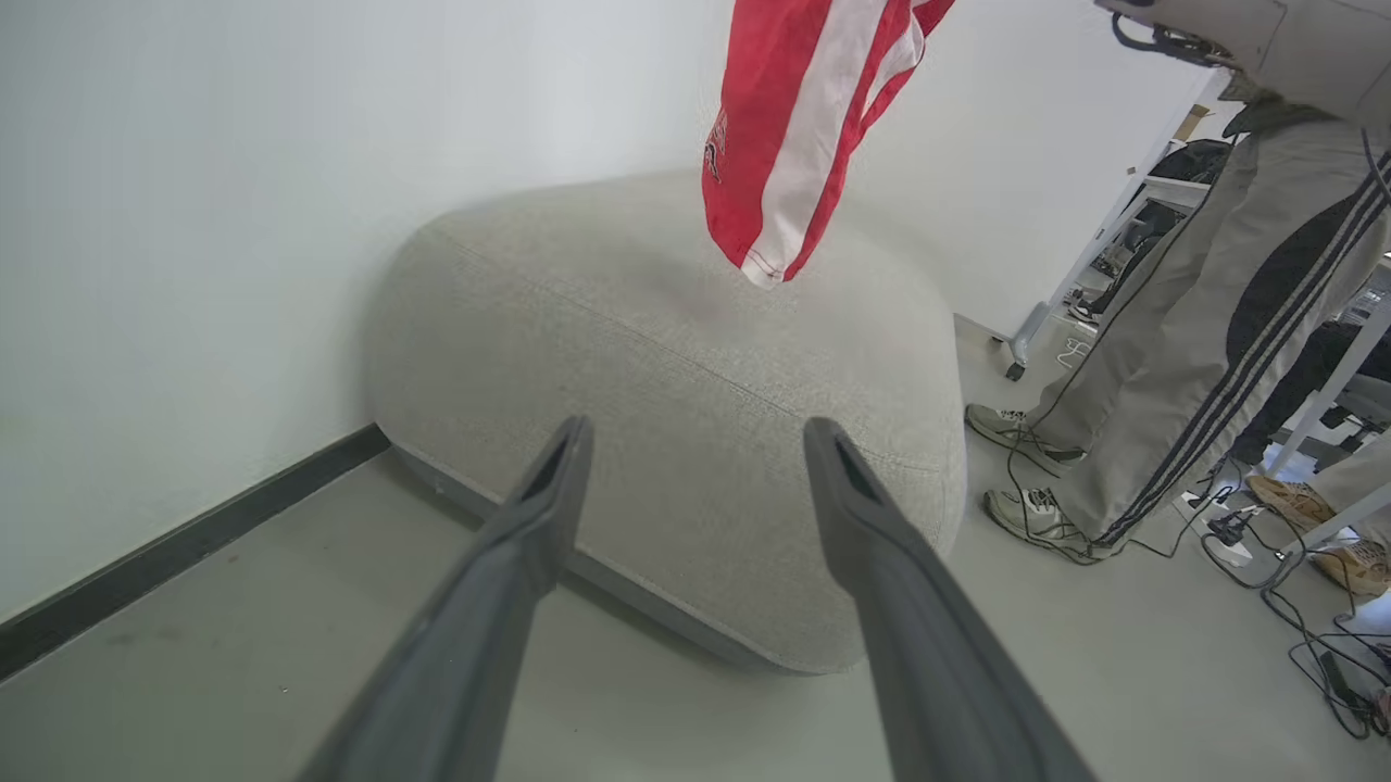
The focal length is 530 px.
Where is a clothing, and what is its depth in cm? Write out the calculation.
Pixel: (823, 52)
Opposite edges: (726, 70), (858, 144)
Size in pixels = √((858 - 726)² + (144 - 70)²) = 151 px
True size ≈ 9.2 cm
Depth = focal length × true size / size in pixels = 530 × 9.2 / 151 = 32.3 cm
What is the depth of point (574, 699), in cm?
49.4
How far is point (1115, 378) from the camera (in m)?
1.064
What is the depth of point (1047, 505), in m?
0.971
